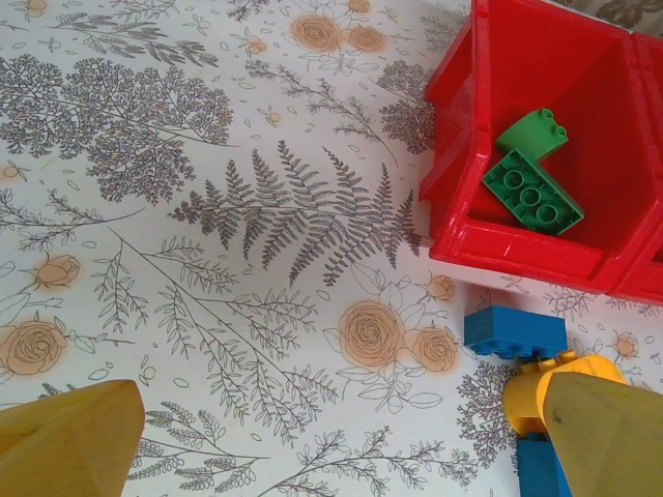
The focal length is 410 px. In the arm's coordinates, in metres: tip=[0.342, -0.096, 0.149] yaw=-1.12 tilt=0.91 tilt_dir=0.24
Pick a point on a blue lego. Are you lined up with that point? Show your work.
Blue lego: at (515, 333)
Going straight down, the gripper lands at: (277, 416)
Gap right in the image ~ 0.126 m
Gap up in the image ~ 0.041 m
Image right, in the arm's axes = (cos(yaw), sin(yaw)) = (cos(-1.12), sin(-1.12)) = (0.436, -0.900)
Image up, in the arm's axes = (-sin(yaw), cos(yaw)) = (0.900, 0.436)
Move = gap right * image right + gap up * image up = 0.126 * (0.436, -0.900) + 0.041 * (0.900, 0.436) = (0.092, -0.096) m
Goal = tip + move = (0.342, -0.096) + (0.092, -0.096) = (0.434, -0.192) m
Distance to move = sqrt(0.092**2 + (-0.096)**2) = 0.133 m
Lined up (within 0.02 m)? 0.133 >= 0.02, so no
